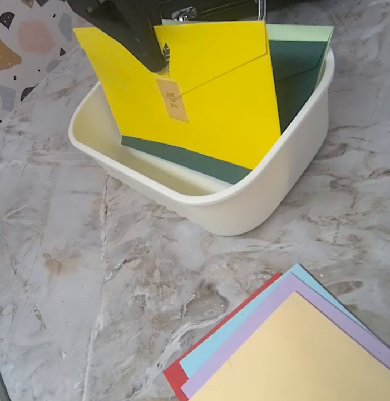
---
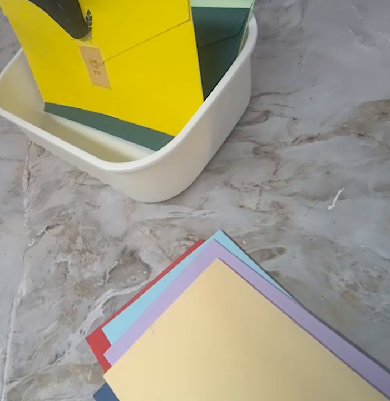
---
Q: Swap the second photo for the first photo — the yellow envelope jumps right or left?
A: right
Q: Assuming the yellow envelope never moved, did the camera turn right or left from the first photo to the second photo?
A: right
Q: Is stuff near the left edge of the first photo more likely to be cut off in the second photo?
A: yes
